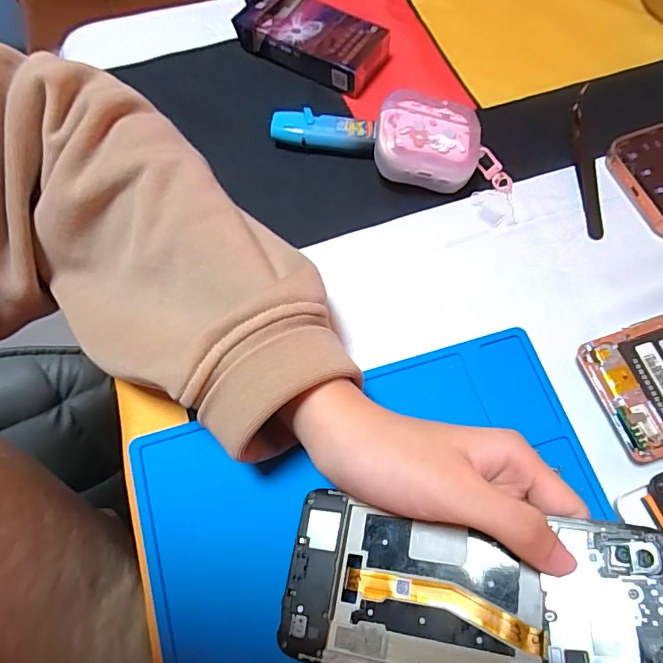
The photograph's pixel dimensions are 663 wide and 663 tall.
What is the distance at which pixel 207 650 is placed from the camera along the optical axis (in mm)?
207

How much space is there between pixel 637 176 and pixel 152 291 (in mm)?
308

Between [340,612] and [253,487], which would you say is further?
[253,487]

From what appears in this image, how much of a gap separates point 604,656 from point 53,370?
0.53 metres

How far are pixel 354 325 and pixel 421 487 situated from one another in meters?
0.14

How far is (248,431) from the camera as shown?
0.20 m

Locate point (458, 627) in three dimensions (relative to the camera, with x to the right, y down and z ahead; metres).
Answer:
(0.051, 0.118, 0.170)

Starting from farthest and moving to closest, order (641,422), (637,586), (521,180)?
(521,180) > (641,422) > (637,586)

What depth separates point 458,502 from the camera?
0.16 metres

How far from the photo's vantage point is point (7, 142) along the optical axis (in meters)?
0.26

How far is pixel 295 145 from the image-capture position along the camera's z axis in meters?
0.35

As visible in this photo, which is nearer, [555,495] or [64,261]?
[555,495]

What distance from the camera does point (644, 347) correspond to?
0.25m

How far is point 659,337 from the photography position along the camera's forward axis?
0.26 metres

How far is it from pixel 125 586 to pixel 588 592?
1.069ft

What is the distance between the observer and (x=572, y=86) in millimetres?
369

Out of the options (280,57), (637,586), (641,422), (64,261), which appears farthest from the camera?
(280,57)

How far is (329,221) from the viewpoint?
1.056ft

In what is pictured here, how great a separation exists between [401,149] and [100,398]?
41.0 centimetres

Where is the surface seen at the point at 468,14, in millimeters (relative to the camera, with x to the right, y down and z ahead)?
(111, -245, 409)

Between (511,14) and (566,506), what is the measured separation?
1.292 feet

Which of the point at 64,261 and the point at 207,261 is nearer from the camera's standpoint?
the point at 207,261

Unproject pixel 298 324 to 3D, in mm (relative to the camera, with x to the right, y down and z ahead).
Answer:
(-14, -1, 218)
